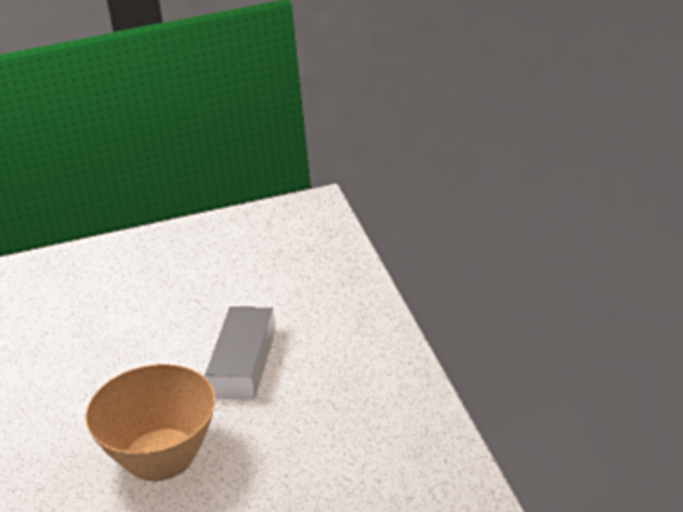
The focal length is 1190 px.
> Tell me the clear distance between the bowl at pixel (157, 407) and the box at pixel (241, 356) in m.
About 0.035m.
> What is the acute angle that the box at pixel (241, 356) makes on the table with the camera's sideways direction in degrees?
About 82°.
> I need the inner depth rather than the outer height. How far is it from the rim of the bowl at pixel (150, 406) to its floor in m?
About 0.059m.
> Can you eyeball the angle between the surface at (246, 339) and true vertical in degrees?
About 90°.
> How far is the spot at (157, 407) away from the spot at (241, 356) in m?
About 0.099m.
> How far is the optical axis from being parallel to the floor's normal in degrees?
About 55°.
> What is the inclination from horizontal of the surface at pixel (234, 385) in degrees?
About 88°.
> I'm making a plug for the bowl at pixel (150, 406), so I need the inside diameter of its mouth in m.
About 0.117m.
